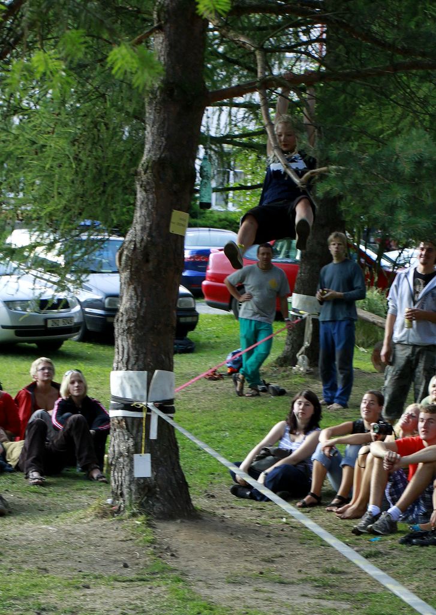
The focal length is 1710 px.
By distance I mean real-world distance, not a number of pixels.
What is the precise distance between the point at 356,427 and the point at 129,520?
290 centimetres

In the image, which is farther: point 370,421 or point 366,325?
point 366,325

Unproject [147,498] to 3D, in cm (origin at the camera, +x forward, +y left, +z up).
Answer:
(1156, 47, -129)

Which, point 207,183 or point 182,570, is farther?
point 207,183

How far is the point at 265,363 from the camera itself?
2569cm

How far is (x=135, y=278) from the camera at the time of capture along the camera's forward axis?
11641 mm

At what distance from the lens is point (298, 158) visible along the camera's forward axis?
1421 centimetres

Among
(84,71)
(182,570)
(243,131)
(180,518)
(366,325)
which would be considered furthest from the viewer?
(366,325)

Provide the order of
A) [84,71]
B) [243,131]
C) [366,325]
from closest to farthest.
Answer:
1. [84,71]
2. [243,131]
3. [366,325]

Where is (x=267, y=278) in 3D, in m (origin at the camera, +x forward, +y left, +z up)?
(21.47, -0.62, 0.36)

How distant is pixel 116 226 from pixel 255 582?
6.37 metres

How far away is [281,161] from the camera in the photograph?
11.5 metres

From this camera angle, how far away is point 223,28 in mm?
12344

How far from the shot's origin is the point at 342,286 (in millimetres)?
19672

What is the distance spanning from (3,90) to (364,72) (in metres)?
2.69

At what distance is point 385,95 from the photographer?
13.5m

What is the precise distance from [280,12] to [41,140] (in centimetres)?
291

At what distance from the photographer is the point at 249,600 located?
9.02 metres

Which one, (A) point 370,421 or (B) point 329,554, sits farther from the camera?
(A) point 370,421

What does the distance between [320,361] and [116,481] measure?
8662 millimetres

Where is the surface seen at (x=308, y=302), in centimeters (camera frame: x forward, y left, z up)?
(2280, -120, 6)

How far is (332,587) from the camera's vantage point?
382 inches

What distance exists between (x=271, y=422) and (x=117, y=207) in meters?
4.90
